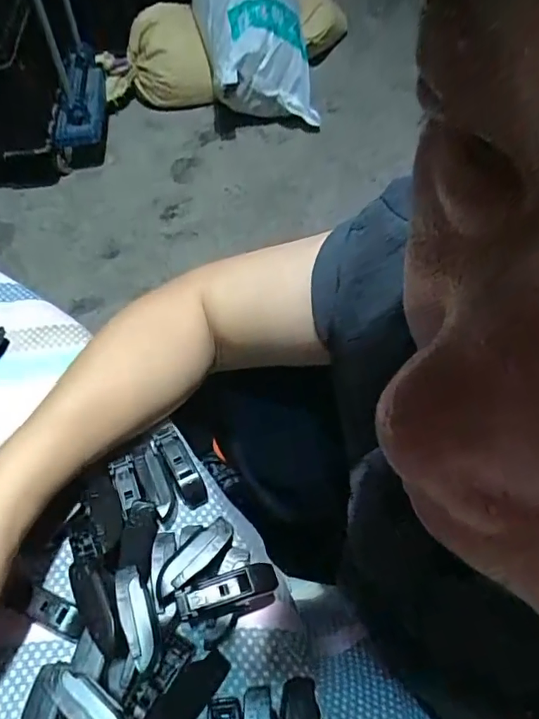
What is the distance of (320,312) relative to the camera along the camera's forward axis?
30.2 cm

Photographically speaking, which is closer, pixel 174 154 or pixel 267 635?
pixel 267 635

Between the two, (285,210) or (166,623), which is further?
(285,210)

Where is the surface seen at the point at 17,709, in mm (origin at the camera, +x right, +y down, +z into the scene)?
(-137, 190, 246)

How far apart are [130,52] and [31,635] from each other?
7.100 feet

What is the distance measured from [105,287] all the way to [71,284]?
100mm

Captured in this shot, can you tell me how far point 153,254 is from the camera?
5.224 ft

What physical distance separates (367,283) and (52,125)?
1.69 m

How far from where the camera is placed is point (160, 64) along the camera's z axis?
1922 mm

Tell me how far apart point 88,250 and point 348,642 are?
5.198ft

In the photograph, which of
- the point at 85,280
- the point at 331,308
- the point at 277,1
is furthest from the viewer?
the point at 277,1

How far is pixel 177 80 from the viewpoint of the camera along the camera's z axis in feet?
6.48

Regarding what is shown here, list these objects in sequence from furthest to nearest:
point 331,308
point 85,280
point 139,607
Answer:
1. point 85,280
2. point 331,308
3. point 139,607

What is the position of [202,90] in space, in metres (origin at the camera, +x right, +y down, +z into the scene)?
(-0.272, -1.056, 2.052)

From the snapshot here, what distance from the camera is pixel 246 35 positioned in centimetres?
172.1

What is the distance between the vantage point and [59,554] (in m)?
0.29

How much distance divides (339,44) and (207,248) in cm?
121.9

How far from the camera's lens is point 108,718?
0.22 metres

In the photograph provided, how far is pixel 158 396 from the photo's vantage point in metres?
0.32

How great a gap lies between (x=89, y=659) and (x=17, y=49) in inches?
59.82

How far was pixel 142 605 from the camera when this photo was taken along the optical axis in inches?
9.79

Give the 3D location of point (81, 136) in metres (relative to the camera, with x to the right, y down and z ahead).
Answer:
(-0.660, -0.772, 1.757)

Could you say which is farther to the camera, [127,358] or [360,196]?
[360,196]
